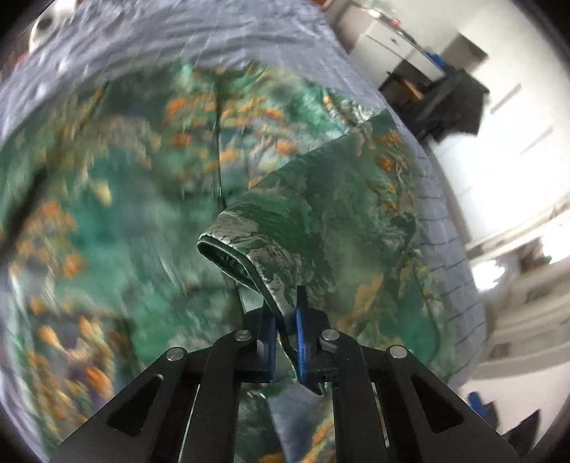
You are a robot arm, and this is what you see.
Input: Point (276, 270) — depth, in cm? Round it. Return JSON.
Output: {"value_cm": 12}
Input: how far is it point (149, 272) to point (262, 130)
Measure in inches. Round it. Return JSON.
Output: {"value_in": 8}
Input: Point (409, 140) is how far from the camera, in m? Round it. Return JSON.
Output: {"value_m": 0.43}
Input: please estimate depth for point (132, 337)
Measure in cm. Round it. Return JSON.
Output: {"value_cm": 13}
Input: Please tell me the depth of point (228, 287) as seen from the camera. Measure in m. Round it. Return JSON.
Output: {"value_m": 0.18}
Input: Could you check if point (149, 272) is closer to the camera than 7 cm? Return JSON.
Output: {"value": false}
